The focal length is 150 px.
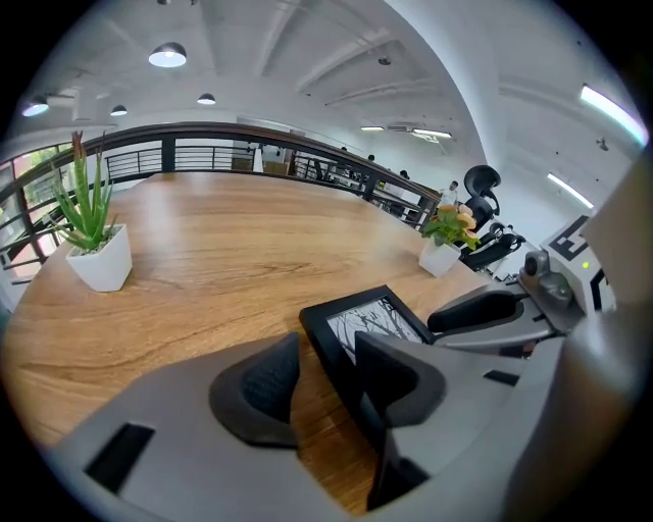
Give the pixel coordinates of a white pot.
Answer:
[98,264]

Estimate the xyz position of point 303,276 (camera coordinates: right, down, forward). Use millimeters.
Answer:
(-26, 19, 172)

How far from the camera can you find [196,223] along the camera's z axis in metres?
0.19

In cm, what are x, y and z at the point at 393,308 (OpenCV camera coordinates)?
(7.1, 5.3, 15.4)

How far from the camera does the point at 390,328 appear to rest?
13.2 centimetres

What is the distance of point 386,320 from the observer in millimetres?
139

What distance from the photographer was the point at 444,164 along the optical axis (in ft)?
11.53

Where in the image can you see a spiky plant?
(87, 199)

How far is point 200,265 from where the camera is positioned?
5.37 inches

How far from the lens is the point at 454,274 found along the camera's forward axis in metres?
0.32

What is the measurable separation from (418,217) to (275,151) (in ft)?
18.24

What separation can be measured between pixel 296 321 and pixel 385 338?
0.07 m

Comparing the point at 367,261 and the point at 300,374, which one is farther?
the point at 367,261

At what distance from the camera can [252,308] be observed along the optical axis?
12.0cm

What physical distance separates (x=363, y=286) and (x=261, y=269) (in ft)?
0.40

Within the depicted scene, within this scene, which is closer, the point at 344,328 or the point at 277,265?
the point at 344,328

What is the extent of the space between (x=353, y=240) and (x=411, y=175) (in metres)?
5.57

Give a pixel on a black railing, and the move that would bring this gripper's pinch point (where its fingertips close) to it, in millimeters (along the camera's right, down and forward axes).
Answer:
(205,154), offset (-3716, -3284, 3321)

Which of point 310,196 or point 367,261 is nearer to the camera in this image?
point 367,261

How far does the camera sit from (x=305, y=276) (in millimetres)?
173
